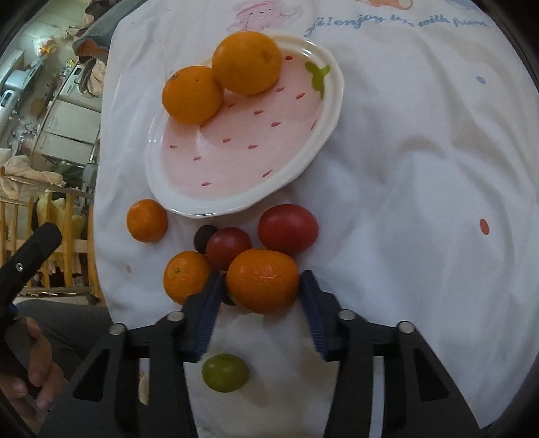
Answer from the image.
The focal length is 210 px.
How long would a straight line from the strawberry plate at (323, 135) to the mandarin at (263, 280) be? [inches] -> 3.5 inches
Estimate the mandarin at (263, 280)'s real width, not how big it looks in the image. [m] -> 0.040 meters
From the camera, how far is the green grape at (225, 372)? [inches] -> 4.4 inches
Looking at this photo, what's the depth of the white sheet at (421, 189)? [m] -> 0.096 meters
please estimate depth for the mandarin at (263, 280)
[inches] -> 4.1 inches
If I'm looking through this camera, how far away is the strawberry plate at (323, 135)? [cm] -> 11.1 centimeters
